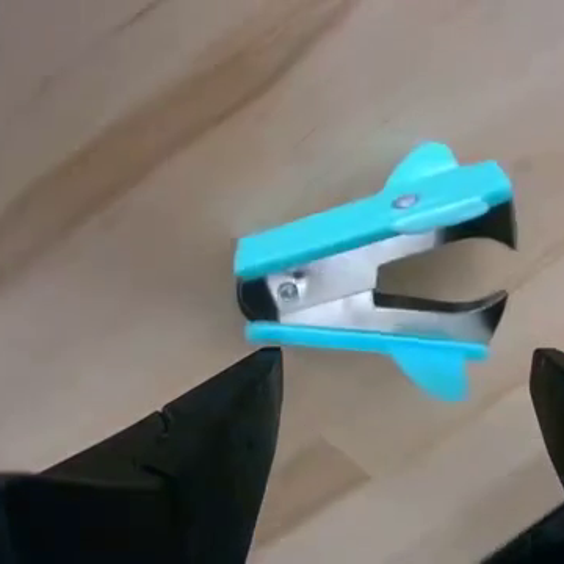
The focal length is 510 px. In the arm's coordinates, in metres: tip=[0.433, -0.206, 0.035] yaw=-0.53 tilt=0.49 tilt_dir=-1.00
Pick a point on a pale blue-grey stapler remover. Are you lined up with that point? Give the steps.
Pale blue-grey stapler remover: at (312, 303)
Going straight down, the gripper lands at: (402, 371)
Offset right in the picture ≈ -0.018 m
Offset up in the picture ≈ 0.019 m
Picture right, in the arm's axes = (cos(yaw), sin(yaw)) = (cos(-0.53), sin(-0.53)) = (0.863, -0.506)
Picture up, in the arm's axes = (-sin(yaw), cos(yaw)) = (0.506, 0.863)
Move = offset right · picture right + offset up · picture up = -0.018 · (0.863, -0.506) + 0.019 · (0.506, 0.863) = (-0.006, 0.026) m
New position = tip + move = (0.433, -0.206) + (-0.006, 0.026) = (0.427, -0.180) m
Length of the move = √((-0.006)² + 0.026²) = 0.027 m
Lined up (within 0.02 m)? 0.027 ≥ 0.02, so no
